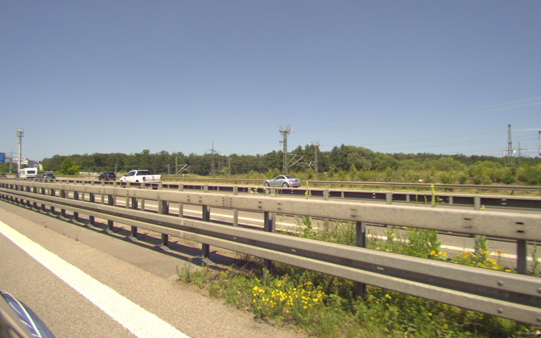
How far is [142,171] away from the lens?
26224mm

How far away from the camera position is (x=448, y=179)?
26.3 meters

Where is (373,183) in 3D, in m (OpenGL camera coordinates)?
(9.25, -1.31, -27.09)

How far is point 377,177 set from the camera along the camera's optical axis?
107ft

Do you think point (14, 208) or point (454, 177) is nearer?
point (14, 208)

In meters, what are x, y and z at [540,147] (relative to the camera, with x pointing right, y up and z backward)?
(35.04, 2.68, -39.42)

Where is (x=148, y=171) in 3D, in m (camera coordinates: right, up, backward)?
(-10.62, -0.23, -25.63)

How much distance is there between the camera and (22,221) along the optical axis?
914 cm

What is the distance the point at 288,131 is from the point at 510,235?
60.4 metres

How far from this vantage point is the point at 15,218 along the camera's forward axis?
10.0 metres

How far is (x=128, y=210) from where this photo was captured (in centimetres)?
1226

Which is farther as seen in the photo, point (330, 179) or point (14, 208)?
point (330, 179)

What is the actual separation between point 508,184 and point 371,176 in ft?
38.9

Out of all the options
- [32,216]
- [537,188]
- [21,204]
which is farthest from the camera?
[537,188]

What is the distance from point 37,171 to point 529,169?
85029 mm

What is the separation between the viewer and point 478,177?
25.7 meters

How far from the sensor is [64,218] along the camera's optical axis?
9.93 m

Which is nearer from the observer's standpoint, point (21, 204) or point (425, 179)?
point (21, 204)

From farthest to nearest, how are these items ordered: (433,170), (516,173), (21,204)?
(433,170) > (516,173) > (21,204)

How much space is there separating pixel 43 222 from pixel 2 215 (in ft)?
10.6

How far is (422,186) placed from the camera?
24.5 metres

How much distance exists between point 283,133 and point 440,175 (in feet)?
123

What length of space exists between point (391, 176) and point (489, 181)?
27.7 ft
